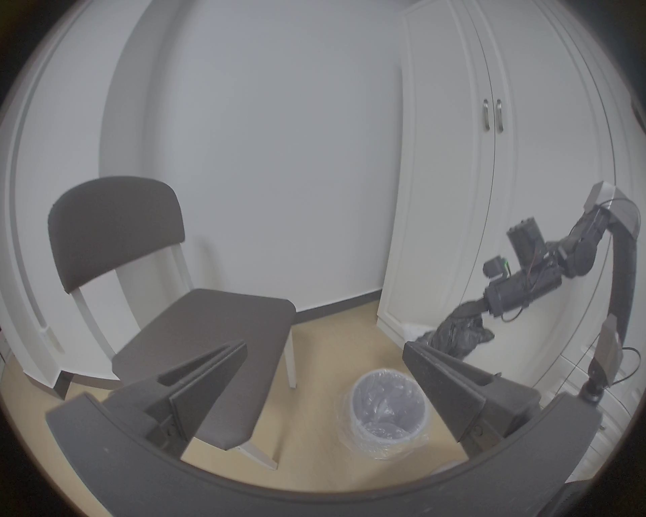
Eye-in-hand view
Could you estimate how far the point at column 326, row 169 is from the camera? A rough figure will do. 75 centimeters
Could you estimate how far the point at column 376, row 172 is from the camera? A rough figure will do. 87 centimeters
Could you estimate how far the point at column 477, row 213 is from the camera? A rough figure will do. 43 centimeters
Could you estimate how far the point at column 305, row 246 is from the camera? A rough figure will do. 85 centimeters
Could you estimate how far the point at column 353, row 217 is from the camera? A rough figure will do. 91 centimeters
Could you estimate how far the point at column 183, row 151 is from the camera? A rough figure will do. 48 centimeters
